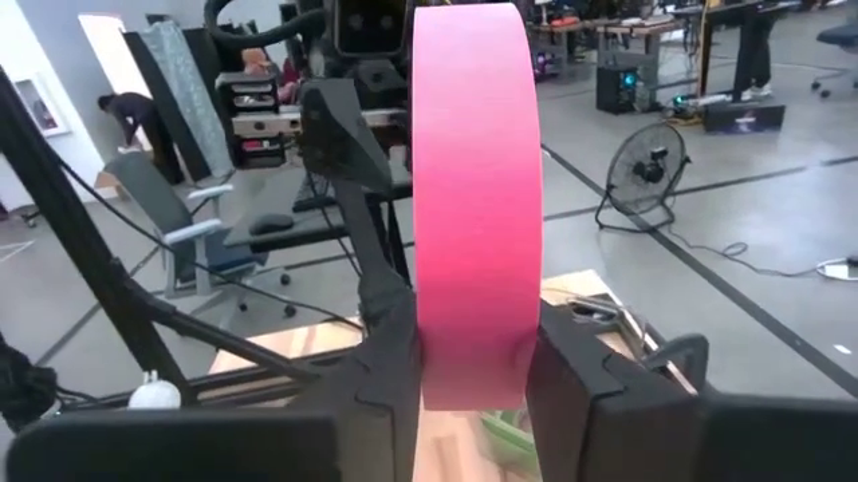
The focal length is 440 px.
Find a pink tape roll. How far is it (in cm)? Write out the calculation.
Location: (475, 118)
Edge pixels: (414, 208), (541, 205)
Span in pixels = √((541 - 414)² + (208 - 205)²) = 127 px
True span ≈ 2.5 cm
Distance = focal length · true span / span in pixels = 440 · 2.5 / 127 = 8.7 cm
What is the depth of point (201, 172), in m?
4.737
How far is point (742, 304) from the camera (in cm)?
194.5
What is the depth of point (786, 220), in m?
2.462
